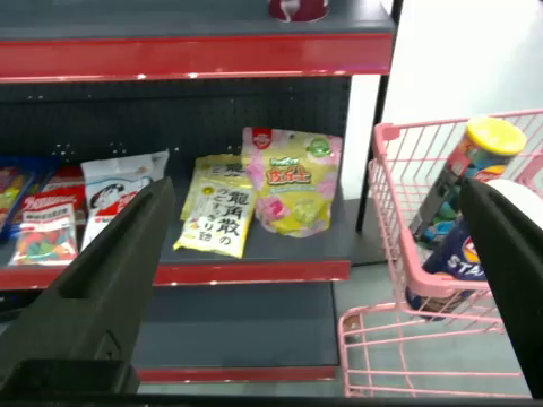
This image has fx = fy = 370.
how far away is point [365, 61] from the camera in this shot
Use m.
0.383 m.
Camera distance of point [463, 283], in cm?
39.1 cm.
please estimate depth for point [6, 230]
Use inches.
29.5 in.
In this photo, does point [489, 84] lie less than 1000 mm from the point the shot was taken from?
No.
